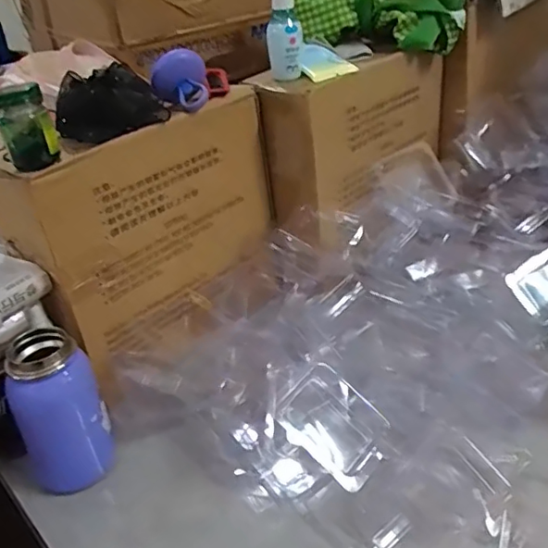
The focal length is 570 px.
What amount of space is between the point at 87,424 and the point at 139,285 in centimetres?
14.7

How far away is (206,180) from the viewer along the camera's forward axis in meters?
0.621

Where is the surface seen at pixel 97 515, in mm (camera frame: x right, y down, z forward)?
(-157, 215, 514)

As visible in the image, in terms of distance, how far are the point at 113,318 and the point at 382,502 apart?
0.306 meters

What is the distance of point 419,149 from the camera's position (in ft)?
2.368

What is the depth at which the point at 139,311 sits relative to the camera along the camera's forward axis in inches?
23.67

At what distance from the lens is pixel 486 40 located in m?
0.772

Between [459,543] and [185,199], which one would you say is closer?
[459,543]

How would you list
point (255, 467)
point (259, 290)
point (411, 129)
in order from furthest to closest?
point (411, 129) > point (259, 290) > point (255, 467)

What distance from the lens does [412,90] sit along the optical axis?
74.5cm

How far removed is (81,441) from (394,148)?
1.694 ft

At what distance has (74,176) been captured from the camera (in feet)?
1.631

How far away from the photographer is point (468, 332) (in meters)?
0.629

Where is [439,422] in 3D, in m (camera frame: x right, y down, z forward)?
(0.141, 0.127, 0.508)

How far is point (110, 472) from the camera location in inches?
21.60

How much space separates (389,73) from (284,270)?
0.270 metres

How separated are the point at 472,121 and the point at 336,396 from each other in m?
0.480

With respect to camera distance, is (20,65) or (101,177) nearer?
(101,177)

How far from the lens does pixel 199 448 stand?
0.548 metres

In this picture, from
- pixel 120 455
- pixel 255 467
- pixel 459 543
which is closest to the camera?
pixel 459 543

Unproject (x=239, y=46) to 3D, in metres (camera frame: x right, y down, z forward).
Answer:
(-0.052, -0.341, 0.845)

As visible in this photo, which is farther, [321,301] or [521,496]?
[321,301]

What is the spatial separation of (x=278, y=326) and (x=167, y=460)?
0.577 feet
